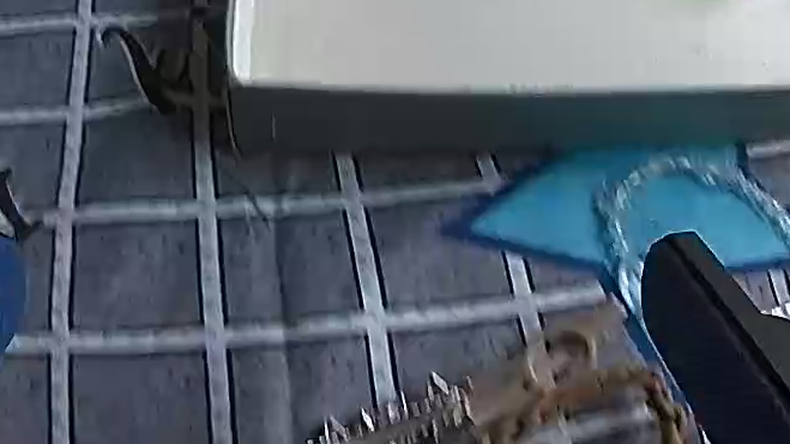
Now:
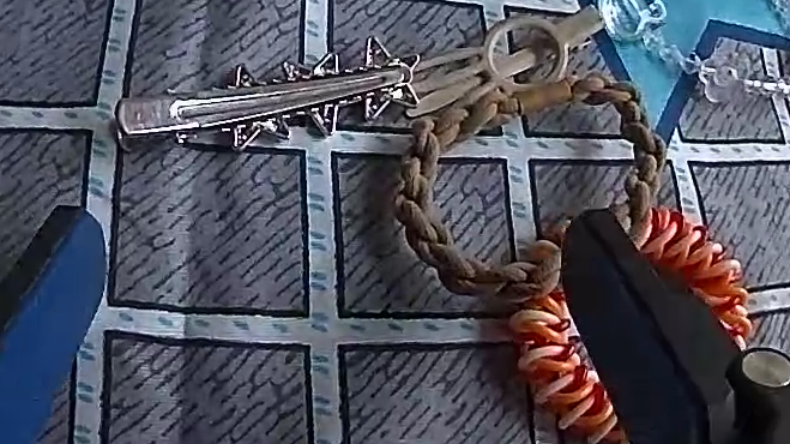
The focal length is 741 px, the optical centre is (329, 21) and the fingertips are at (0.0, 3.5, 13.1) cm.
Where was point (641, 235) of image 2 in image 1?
out of view
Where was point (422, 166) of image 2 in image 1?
out of view
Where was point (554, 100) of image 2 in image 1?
[588, 393]
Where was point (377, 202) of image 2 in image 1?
out of view
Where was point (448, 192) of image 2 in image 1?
out of view
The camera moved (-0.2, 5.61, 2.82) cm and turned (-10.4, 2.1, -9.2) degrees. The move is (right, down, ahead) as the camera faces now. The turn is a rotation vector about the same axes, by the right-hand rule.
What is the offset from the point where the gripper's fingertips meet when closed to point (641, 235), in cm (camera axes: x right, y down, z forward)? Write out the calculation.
In image 1: out of view, so can't triangulate
Depth by eye ≈ 13.6 cm
Right of the camera ≈ 6.3 cm
Down from the camera ≈ 4.3 cm
From the fingertips = (right, down, depth) − fingertips = (6.3, 4.3, 13.6) − (0.0, 3.5, 13.1) = (6.3, 0.8, 0.5) cm
Would the fingertips close on that exact spot? no
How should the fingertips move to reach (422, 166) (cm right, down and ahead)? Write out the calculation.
In image 1: out of view, so can't triangulate
Depth by eye ≈ 14.0 cm
Right of the camera = (x − centre x) × depth ÷ focal length = (422 − 329) × 14.0 ÷ 741 = 1.8 cm
Down from the camera = (y − centre y) × depth ÷ focal length = (166 − 21) × 14.0 ÷ 741 = 2.7 cm
From the fingertips = (right, down, depth) − fingertips = (1.8, 2.7, 14.0) − (0.0, 3.5, 13.1) = (1.8, -0.8, 0.9) cm
Would the fingertips close on that exact spot? maybe
